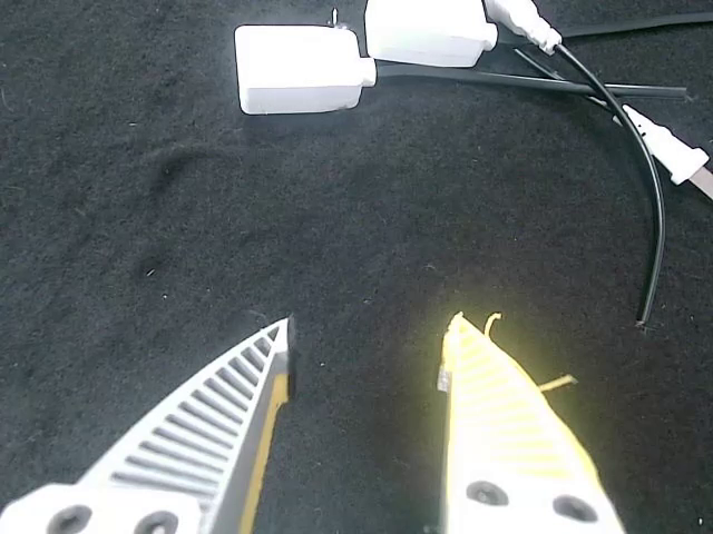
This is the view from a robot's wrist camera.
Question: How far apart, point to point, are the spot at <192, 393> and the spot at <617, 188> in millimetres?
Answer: ~188 millimetres.

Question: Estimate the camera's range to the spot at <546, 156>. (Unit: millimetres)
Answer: ~213 millimetres.

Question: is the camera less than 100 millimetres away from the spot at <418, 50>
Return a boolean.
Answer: False

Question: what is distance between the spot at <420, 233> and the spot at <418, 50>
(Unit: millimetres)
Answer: ~76 millimetres.

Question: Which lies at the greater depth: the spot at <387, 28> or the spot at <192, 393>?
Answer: The spot at <387, 28>.

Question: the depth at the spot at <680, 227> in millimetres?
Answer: ~207 millimetres.

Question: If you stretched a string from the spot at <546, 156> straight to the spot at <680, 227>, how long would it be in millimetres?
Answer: ~60 millimetres.

